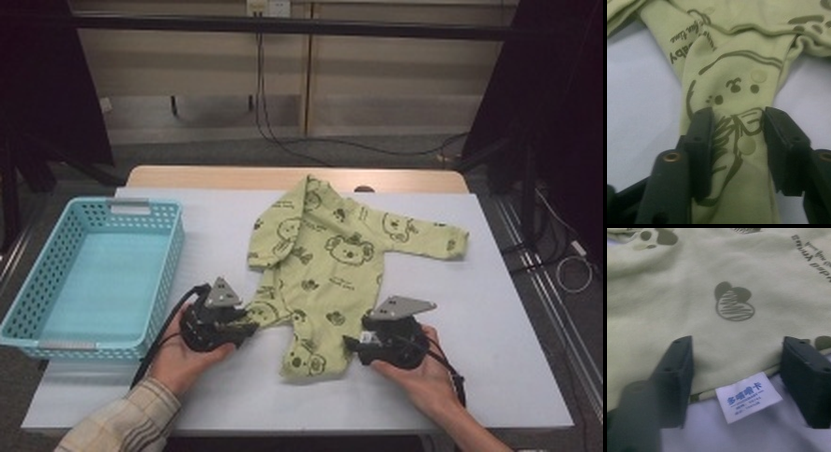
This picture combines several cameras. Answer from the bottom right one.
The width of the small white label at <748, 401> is 0.5 in.
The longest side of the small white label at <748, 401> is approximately 0.9 in.
